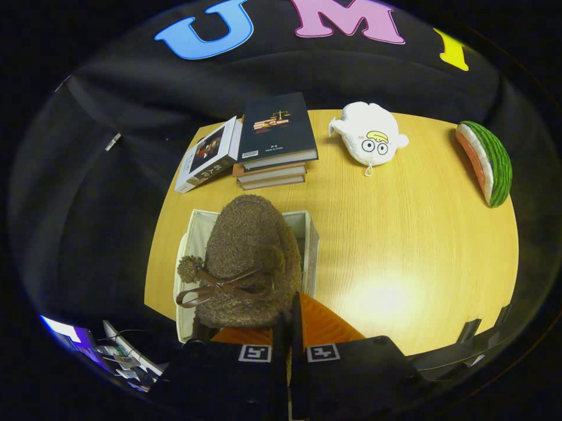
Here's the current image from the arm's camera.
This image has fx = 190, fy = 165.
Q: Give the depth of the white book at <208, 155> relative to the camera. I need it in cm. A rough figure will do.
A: 48cm
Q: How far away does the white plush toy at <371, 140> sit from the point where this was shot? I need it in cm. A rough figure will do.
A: 37cm
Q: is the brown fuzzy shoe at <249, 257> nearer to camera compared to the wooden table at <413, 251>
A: Yes
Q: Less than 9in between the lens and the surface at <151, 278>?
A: No
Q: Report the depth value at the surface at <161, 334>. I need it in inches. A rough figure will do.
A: 27in
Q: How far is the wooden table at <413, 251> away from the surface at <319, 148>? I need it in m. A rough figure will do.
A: 0.39m
